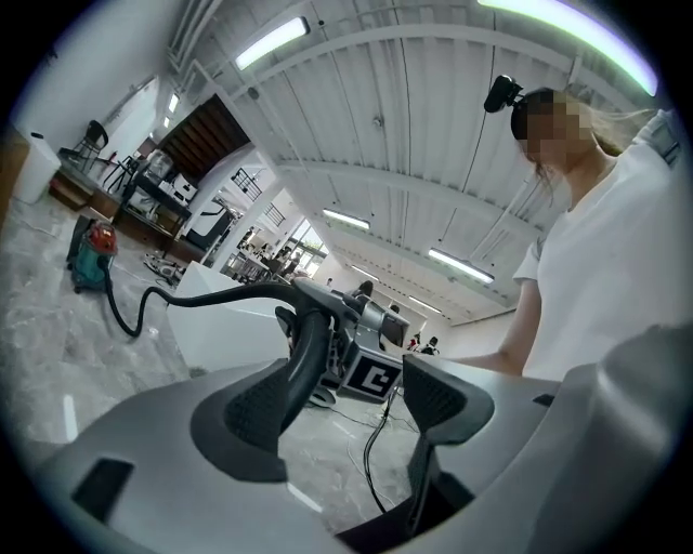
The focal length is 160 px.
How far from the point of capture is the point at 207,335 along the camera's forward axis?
874mm

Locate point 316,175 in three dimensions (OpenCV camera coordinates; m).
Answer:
(-0.588, -2.123, 2.997)

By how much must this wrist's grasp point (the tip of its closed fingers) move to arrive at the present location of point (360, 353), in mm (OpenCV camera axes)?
(6, 17, 39)

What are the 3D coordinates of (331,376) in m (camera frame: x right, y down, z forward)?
(-0.015, 0.107, 0.167)

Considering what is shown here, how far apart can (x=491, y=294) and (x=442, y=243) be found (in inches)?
64.11

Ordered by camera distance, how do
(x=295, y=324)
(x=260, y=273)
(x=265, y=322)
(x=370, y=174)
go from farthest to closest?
(x=260, y=273) > (x=370, y=174) > (x=265, y=322) > (x=295, y=324)

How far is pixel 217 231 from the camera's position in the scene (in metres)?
2.971

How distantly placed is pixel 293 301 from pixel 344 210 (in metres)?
3.850

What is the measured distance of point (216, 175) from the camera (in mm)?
2666

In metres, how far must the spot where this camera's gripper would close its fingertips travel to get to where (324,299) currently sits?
0.117

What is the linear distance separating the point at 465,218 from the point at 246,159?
13.253 feet

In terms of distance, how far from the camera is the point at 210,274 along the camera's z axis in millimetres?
1214

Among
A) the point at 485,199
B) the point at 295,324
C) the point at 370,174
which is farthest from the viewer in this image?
the point at 370,174

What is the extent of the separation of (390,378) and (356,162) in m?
2.799

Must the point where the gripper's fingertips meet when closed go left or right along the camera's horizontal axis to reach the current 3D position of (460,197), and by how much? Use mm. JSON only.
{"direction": "right", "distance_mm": 1400}

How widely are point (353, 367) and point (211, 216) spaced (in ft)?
13.427

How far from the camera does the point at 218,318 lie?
0.892 metres

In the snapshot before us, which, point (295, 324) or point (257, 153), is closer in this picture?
point (295, 324)

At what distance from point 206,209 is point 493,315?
699.4cm

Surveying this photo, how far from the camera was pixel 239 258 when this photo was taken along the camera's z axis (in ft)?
11.586

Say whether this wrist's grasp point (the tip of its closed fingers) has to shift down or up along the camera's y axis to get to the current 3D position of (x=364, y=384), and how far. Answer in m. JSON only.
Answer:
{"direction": "down", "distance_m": 0.055}

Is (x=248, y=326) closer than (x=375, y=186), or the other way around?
(x=248, y=326)

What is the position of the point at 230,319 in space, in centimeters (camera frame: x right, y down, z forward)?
(-78.2, 27.3, 96.4)

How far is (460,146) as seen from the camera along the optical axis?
1.188 meters

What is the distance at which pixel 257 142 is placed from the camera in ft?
7.862

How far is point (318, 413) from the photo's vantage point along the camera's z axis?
1274 millimetres

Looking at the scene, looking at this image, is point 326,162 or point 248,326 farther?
point 326,162
